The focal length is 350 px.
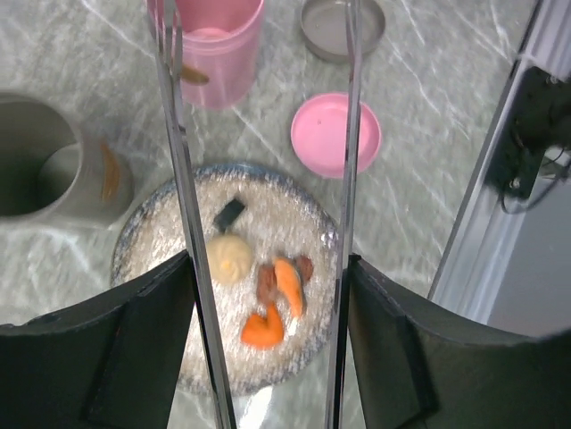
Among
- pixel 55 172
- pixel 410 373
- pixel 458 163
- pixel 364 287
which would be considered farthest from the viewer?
pixel 458 163

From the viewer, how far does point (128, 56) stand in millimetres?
428

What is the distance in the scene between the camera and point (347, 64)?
1.557 ft

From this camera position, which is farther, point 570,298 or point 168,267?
point 570,298

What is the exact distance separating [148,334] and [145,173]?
360 millimetres

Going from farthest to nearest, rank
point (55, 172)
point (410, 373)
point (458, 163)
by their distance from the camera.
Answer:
point (458, 163)
point (55, 172)
point (410, 373)

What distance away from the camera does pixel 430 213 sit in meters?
0.479

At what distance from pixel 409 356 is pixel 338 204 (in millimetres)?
392

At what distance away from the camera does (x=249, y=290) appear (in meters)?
0.423

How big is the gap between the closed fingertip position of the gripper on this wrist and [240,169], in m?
0.287

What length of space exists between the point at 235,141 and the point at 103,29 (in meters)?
0.211

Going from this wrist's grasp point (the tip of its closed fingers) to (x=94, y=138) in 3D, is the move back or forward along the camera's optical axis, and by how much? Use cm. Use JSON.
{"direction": "forward", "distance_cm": 15.9}

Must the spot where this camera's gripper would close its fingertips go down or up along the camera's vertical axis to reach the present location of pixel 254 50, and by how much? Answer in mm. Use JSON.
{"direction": "up", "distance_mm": 189}

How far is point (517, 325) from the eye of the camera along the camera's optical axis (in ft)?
1.592

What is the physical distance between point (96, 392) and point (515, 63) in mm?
649

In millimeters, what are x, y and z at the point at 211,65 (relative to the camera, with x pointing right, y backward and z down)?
(-69, -329, -143)

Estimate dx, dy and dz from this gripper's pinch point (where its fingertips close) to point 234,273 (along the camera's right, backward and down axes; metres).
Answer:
(-0.050, -0.238, 0.045)

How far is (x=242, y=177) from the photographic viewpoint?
0.427m

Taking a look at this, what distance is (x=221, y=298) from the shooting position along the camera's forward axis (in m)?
0.418

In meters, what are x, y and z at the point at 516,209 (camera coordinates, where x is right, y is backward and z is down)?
(0.334, -0.499, -0.010)

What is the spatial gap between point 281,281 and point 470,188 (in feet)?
0.998

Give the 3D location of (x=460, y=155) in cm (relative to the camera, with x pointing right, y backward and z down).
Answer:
(25.1, -49.3, -8.7)

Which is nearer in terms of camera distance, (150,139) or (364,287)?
(364,287)

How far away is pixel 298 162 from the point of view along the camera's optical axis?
1.489 ft

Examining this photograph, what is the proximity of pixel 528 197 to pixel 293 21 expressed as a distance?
0.410 metres

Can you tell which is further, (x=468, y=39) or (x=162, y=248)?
(x=468, y=39)

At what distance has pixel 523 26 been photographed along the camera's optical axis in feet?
1.728
